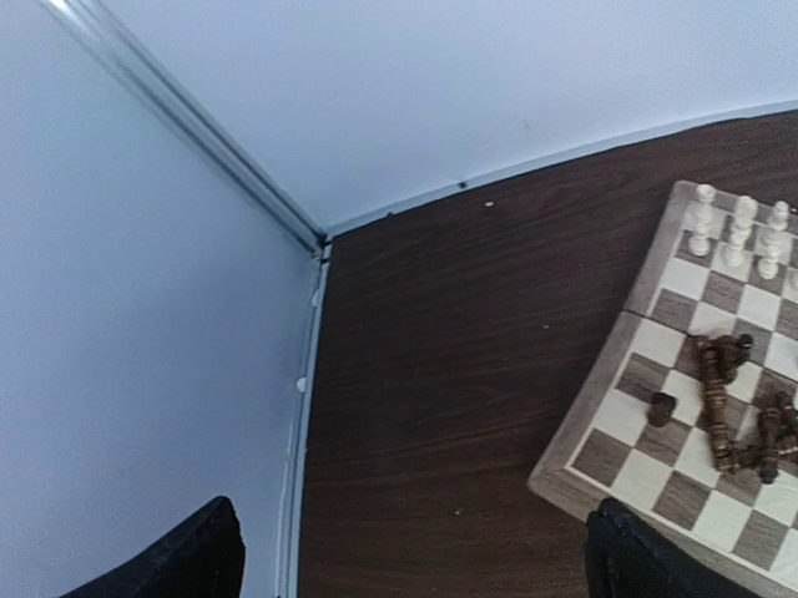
**8.2 cm forward along the gripper axis — would that still leave it short of the square wooden chessboard at (732, 522)?**
no

**What forward distance along the gripper's pointing direction separates the fingertips from the dark pawn at (663, 404) (cm)? Round it.**
~11 cm

**need to line the fingers up with the square wooden chessboard at (732, 522), which way, left or right?**
right

